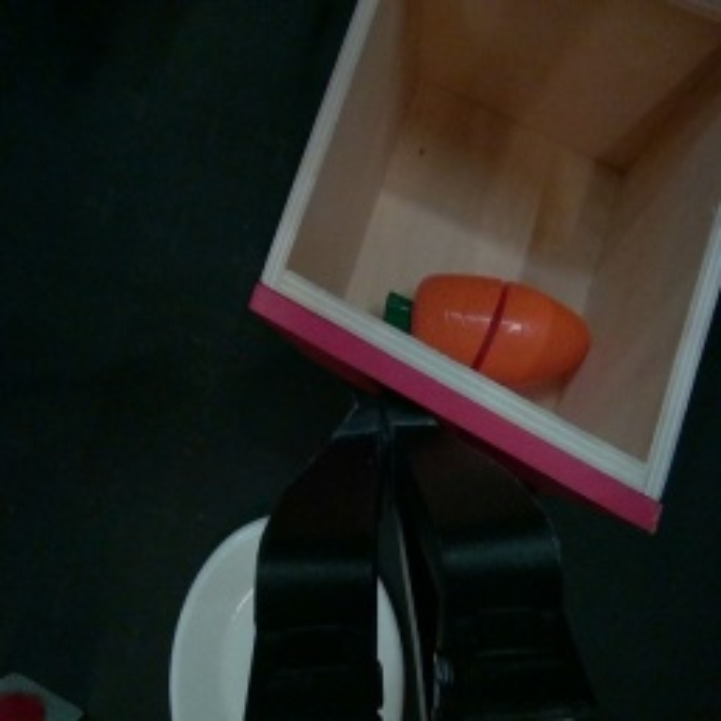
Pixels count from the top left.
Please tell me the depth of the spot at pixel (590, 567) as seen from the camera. 203 mm
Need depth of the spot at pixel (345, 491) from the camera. 89 mm
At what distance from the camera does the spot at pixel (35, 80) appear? 275 mm
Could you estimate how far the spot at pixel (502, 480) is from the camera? 89 mm
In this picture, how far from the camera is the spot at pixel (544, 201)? 228 mm
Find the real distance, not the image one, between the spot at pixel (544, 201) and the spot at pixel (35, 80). 312 mm
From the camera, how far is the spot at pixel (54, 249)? 255 mm
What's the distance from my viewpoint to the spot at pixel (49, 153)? 266 mm
